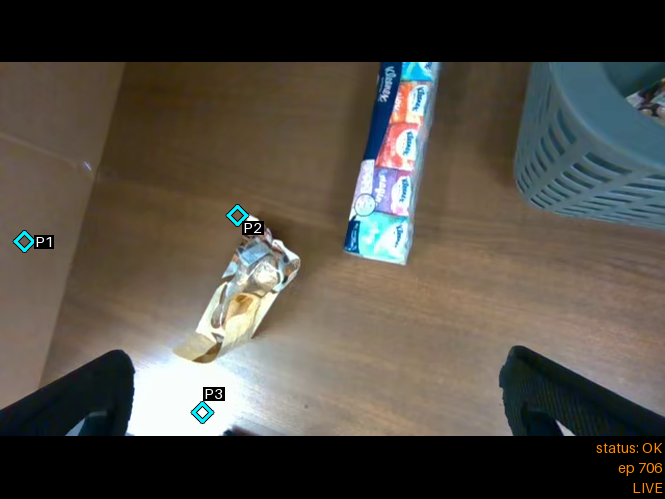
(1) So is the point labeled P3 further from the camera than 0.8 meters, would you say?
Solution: no
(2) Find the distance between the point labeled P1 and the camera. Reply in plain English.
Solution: The depth is 0.505 meters.
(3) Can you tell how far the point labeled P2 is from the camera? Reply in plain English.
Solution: About 0.503 meters from the camera.
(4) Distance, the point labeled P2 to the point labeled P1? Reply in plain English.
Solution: Around 0.327 meters.
